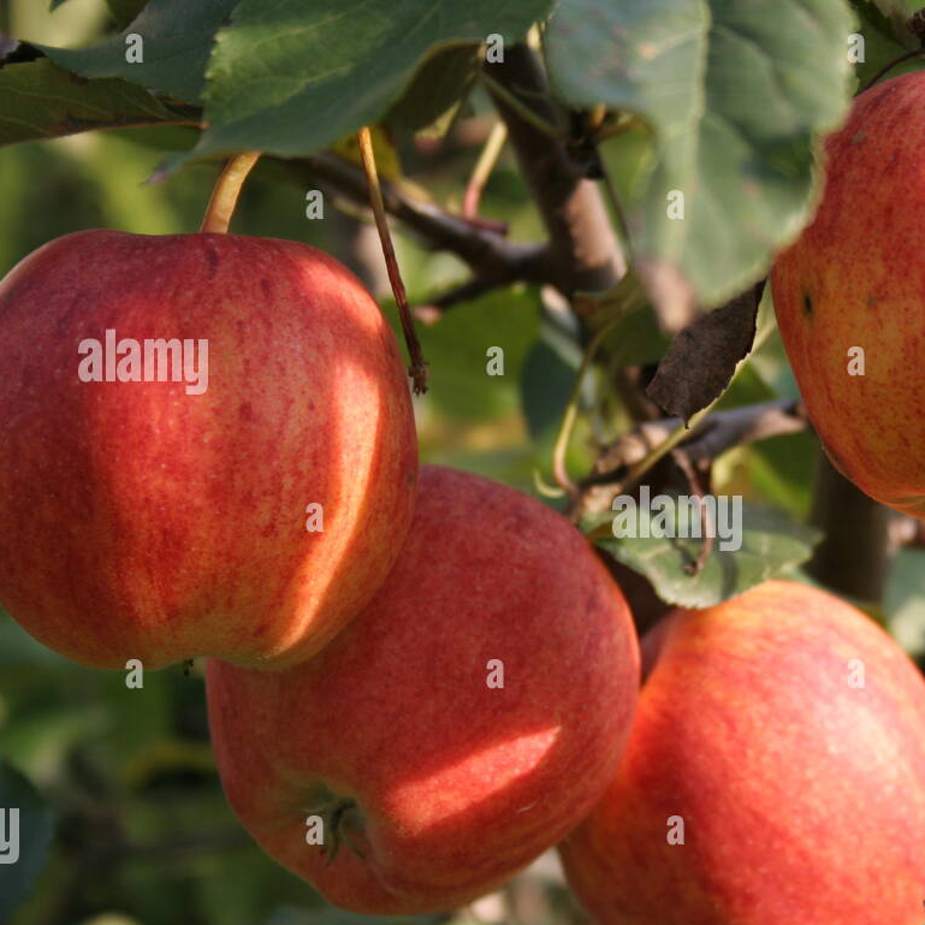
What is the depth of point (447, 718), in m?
0.574
